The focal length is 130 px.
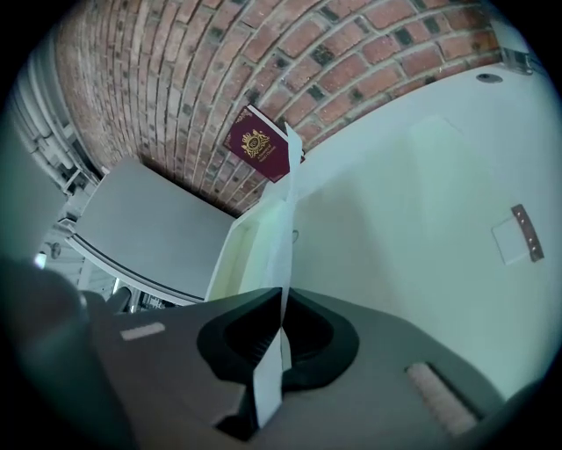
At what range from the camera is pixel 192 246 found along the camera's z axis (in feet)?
1.923

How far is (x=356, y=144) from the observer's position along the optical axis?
0.724 ft

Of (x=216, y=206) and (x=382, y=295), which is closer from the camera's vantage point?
(x=382, y=295)

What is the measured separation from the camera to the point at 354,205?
0.172 meters

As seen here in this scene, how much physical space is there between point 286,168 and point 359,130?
228 millimetres

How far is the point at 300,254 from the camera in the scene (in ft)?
0.674

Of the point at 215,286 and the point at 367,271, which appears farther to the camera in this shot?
the point at 215,286

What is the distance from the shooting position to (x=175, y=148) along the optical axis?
17.55 inches

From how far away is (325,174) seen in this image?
0.842ft

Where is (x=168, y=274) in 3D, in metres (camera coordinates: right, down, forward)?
(-0.530, 0.243, 0.478)

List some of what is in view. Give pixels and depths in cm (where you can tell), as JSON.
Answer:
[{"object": "paper", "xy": [287, 221]}, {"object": "folder", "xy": [235, 250], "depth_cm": 38.0}]

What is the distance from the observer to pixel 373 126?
200mm

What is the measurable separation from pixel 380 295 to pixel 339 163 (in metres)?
0.235

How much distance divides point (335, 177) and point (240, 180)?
46.4 centimetres

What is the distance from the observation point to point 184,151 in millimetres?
463

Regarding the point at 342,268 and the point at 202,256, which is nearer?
the point at 342,268

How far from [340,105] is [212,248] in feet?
2.550

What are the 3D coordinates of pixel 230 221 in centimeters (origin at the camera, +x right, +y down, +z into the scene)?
(-30.6, -0.4, 75.2)
